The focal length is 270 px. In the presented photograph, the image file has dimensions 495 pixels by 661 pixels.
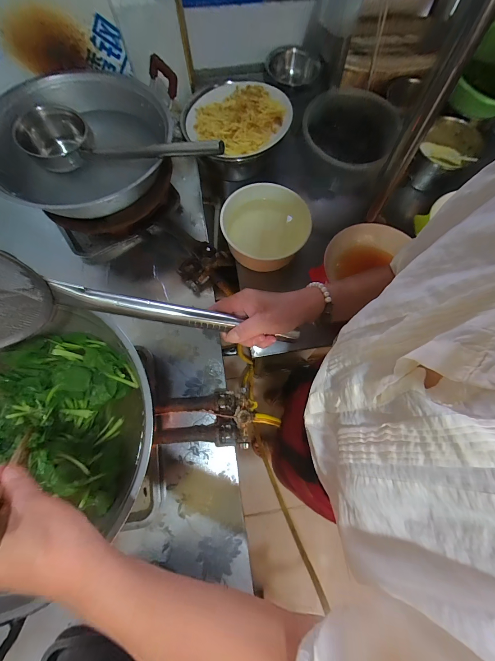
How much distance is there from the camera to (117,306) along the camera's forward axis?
0.317 m

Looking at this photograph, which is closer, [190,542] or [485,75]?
[190,542]

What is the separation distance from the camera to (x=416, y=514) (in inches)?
7.07

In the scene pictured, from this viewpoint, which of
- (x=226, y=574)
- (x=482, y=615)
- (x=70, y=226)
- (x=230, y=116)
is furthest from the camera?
(x=230, y=116)

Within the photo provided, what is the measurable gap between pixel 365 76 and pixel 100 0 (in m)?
0.606

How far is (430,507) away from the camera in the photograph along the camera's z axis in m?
0.172

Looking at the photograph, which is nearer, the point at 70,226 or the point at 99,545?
the point at 99,545

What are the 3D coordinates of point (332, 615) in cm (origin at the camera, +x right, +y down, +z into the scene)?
(6.7, 22.1, 21.1)

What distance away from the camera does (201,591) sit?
0.783 feet

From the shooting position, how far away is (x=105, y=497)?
381mm

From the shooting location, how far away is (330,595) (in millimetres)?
1006

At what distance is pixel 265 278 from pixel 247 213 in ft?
0.524

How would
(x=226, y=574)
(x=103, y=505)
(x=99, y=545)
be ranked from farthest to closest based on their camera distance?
(x=226, y=574), (x=103, y=505), (x=99, y=545)

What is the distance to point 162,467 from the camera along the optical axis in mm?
551

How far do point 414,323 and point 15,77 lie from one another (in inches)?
35.08

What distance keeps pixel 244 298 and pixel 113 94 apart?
1.989ft

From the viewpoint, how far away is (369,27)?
2.304 ft

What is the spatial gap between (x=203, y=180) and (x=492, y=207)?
2.832ft

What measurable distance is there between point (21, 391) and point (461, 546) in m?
0.549

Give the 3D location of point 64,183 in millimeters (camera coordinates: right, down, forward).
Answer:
(-416, -332, 616)

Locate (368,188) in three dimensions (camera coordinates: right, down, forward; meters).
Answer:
(0.309, -0.364, 0.695)

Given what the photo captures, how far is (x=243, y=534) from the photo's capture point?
1.710 feet
